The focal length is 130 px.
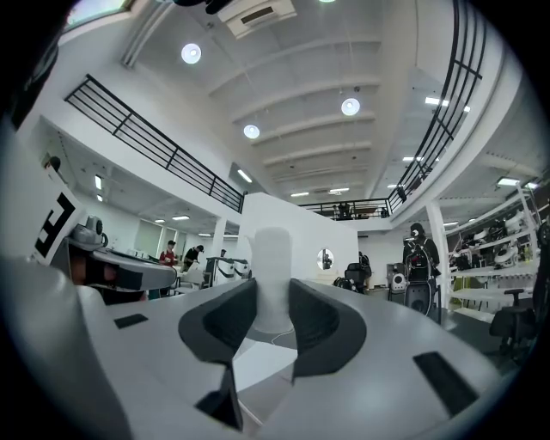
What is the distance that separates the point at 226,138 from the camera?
417.3 cm

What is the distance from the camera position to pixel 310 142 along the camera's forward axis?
5.004 meters

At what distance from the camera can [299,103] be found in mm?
3533

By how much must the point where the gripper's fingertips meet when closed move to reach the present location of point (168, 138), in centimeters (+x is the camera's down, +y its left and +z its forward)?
(-194.8, 255.1, 218.4)

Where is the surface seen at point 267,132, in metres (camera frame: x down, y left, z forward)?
(-3.499, 0.329, 4.771)

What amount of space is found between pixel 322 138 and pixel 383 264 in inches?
228.11

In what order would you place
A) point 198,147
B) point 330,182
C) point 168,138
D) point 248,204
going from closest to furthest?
point 168,138 < point 198,147 < point 248,204 < point 330,182

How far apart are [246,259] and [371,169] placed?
663.6 centimetres

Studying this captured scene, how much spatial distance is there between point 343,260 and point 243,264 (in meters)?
2.748

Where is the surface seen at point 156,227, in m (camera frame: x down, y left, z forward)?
(0.537, 6.695, 5.789)

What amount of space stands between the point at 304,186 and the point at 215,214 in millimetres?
5743

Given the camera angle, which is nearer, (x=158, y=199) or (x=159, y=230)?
(x=158, y=199)

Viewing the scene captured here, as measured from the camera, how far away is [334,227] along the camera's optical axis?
3341 millimetres

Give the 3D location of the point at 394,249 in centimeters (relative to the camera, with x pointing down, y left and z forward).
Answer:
(133.7, -499.3, 422.2)

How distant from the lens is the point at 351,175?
20.799 feet

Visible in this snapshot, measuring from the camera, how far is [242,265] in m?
3.586

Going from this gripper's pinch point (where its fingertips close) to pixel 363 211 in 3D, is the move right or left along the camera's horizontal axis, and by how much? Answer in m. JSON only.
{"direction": "right", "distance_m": 3.541}

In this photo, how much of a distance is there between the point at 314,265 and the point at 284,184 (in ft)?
18.606

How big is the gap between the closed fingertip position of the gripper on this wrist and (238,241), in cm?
438.3

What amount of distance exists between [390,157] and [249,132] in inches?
198.86

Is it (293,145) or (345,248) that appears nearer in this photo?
(345,248)

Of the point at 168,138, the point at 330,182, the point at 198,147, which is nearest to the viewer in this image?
the point at 168,138

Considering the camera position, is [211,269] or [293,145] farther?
[293,145]

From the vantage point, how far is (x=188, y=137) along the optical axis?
2.921 m

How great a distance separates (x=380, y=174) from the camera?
4443 millimetres

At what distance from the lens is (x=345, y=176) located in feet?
21.278

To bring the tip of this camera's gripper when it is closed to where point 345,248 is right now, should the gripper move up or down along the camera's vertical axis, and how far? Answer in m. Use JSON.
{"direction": "down", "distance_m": 0.750}
